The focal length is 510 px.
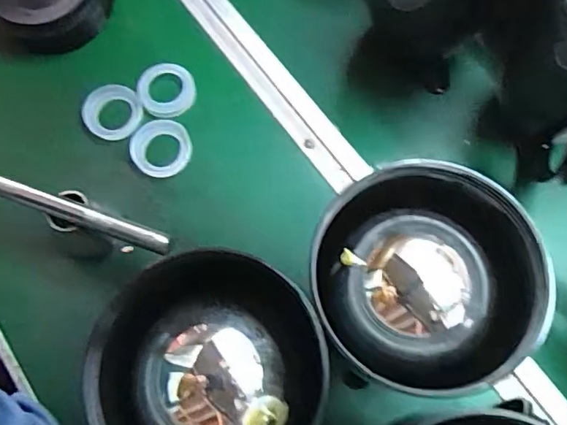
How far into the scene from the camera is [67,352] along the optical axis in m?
0.468

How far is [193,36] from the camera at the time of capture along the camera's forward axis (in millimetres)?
802

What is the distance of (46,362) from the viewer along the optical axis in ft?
1.548

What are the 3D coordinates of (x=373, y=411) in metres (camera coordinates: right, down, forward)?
(0.074, 0.165, 0.424)

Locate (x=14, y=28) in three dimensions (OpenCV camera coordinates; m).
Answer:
(-0.273, -0.187, 0.524)

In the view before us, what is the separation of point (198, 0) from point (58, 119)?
1.734 ft

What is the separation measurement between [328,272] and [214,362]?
87 mm

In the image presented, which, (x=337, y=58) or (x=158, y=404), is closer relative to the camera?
(x=158, y=404)

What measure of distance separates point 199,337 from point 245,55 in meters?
0.333

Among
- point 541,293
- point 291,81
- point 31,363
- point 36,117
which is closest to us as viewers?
point 541,293

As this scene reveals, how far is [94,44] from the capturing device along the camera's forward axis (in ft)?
2.903

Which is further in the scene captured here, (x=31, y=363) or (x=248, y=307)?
(x=31, y=363)

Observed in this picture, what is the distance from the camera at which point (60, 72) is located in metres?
0.941

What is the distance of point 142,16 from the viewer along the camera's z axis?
81.6cm

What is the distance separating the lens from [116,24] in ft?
2.734

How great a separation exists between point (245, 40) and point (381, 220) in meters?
0.310

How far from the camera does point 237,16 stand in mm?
547

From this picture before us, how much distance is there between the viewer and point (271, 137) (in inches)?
20.70

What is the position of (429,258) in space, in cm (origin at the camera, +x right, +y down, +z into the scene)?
(9.1, 2.9, 31.7)

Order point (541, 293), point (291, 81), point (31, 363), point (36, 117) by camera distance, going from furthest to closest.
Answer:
point (36, 117) → point (291, 81) → point (31, 363) → point (541, 293)

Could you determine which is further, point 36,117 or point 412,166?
point 36,117
